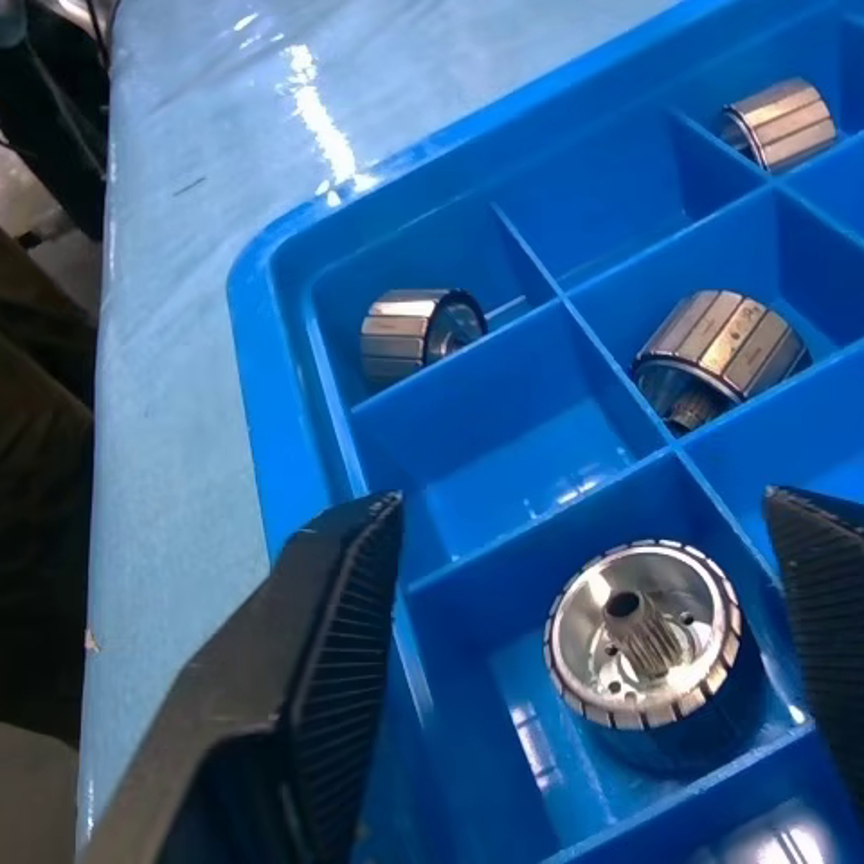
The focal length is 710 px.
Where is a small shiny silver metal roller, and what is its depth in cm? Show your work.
Location: (778, 126)
Edge pixels: (735, 147), (827, 106)
Span in pixels = √((827 − 735)² + (147 − 106)²) = 101 px
Physical span ≈ 2.5 cm
Depth = focal length × physical span ÷ span in pixels = 710 × 2.5 ÷ 101 = 17.6 cm
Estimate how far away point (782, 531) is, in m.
0.10
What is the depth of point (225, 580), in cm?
18.9
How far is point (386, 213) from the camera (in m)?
0.18
